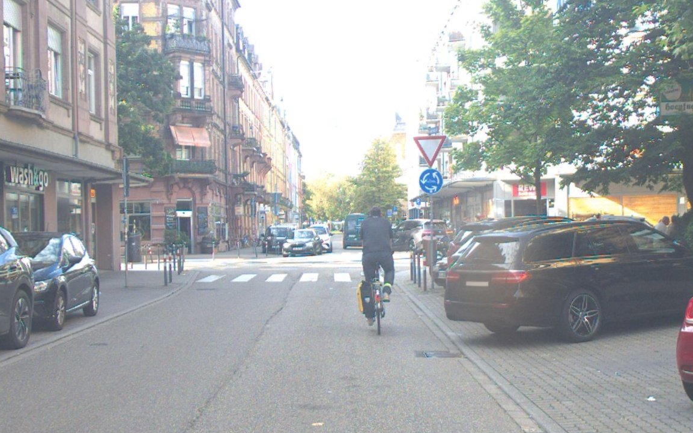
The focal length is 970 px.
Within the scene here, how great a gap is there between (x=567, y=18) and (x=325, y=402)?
1495 cm

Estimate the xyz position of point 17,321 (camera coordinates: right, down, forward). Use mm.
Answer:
(-4143, 1262, 12359)

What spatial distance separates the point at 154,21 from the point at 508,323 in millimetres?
48245

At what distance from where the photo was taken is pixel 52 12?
28.0 m

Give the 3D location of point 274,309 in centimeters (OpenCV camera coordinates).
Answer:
(-138, 170, 1857)

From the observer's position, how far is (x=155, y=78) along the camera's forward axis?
5119 centimetres

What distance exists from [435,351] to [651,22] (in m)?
12.4

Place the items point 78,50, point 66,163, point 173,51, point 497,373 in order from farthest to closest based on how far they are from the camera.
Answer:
point 173,51 > point 78,50 > point 66,163 > point 497,373

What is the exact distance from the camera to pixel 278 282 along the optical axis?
2721 centimetres

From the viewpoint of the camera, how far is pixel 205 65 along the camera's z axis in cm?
5814

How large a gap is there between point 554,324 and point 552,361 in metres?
1.45

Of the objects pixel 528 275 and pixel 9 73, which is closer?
pixel 528 275

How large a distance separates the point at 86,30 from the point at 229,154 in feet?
131

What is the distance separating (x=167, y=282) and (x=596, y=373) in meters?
18.3

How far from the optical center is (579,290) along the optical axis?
1253 cm

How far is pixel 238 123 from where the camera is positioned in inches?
3109

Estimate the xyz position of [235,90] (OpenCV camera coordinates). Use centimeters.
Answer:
(-819, -883, 7182)

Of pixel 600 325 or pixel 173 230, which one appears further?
pixel 173 230

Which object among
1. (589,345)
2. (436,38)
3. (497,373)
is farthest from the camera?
(436,38)

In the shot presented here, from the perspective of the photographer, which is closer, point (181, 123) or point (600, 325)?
point (600, 325)

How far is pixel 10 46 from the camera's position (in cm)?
2522

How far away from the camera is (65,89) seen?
2958 cm

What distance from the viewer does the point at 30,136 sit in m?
25.8
